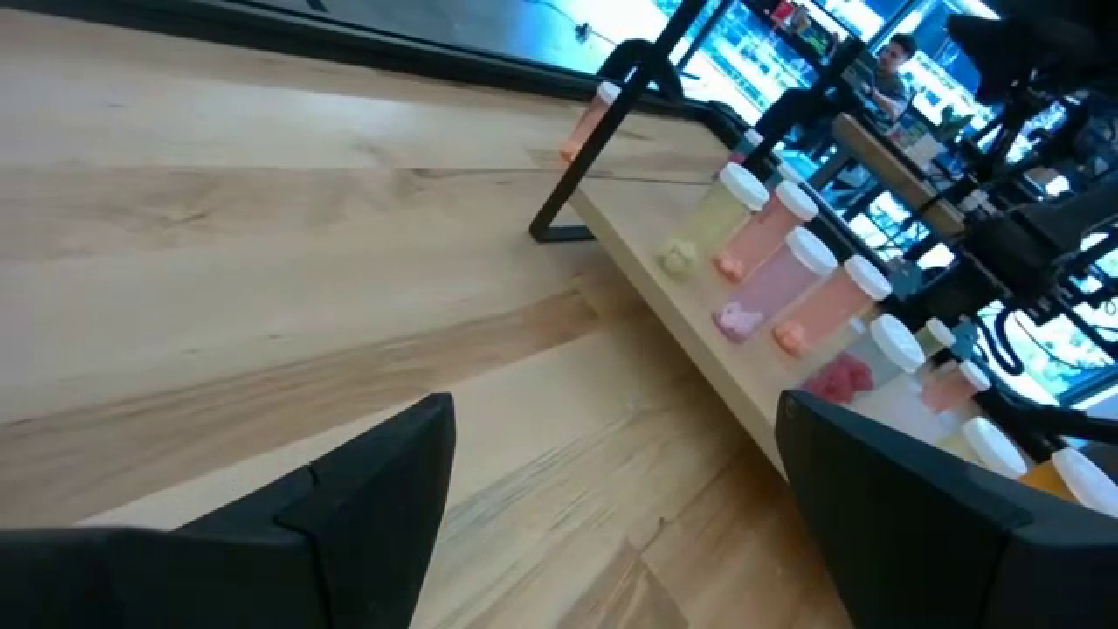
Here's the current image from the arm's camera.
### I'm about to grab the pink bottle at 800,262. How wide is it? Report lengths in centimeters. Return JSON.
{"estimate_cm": 2.1}

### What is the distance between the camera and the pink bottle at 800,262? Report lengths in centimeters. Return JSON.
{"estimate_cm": 26.4}

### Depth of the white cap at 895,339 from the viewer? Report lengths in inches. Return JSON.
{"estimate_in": 9.7}

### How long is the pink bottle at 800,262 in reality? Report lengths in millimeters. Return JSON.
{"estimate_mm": 65}

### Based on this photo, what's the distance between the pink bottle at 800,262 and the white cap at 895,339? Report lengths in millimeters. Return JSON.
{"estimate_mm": 52}

